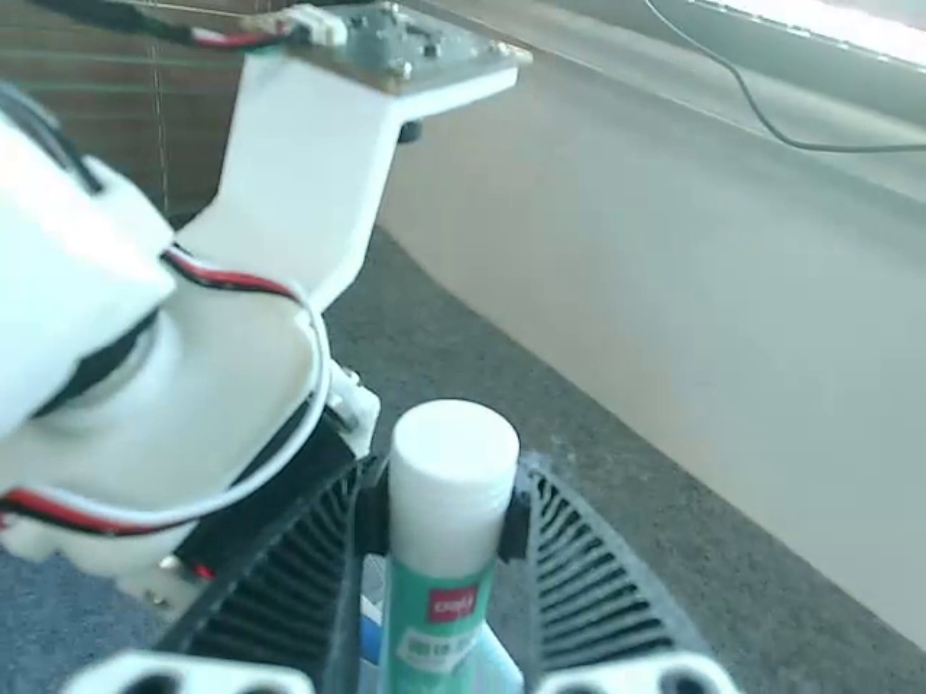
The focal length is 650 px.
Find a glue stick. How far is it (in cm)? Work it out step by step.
Location: (455, 447)
Endpoints: (389, 545), (496, 551)
Size in pixels = √((496 - 389)² + (551 - 545)²) = 107 px
Physical size ≈ 1.9 cm
Distance from the camera = focal length × physical size / size in pixels = 650 × 1.9 / 107 = 11.5 cm
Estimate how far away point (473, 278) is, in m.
0.603
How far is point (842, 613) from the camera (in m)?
0.408
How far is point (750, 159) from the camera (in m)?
0.392
